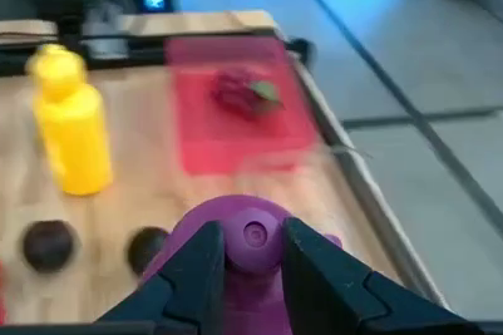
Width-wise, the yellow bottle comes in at 0.07 meters.
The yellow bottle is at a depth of 0.43 meters.
